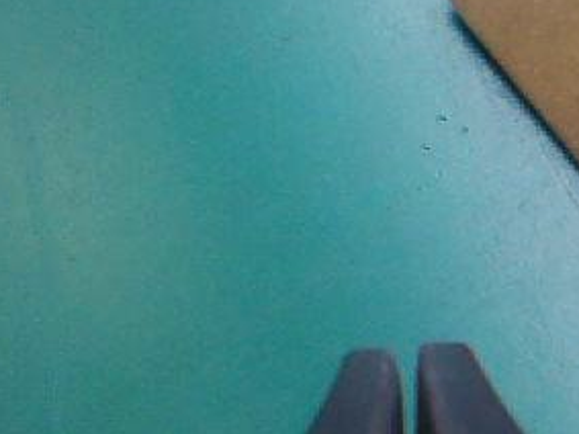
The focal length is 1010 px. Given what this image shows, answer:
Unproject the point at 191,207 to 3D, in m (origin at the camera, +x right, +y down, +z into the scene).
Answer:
(-0.040, -0.004, 0.425)

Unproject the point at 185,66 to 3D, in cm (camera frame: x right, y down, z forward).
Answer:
(-4.5, -6.6, 44.6)

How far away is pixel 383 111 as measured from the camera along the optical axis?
0.409 meters

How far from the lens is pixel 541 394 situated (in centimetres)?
35.8

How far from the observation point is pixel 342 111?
416 mm

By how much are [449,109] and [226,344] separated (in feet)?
0.420

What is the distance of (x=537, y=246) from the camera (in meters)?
0.373

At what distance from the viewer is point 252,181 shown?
42.0 centimetres

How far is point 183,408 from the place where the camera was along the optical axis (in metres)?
0.402

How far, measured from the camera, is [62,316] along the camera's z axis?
0.430m

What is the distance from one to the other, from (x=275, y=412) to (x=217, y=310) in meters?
0.047

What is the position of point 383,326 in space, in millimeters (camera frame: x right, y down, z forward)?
(36, 42, 384)

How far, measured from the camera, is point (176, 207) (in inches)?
16.83

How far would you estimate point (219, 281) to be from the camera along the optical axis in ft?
1.351

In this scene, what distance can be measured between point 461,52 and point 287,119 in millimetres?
78

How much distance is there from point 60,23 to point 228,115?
0.100m

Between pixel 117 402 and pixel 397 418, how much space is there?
12.71 inches

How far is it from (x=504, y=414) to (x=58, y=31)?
0.412m
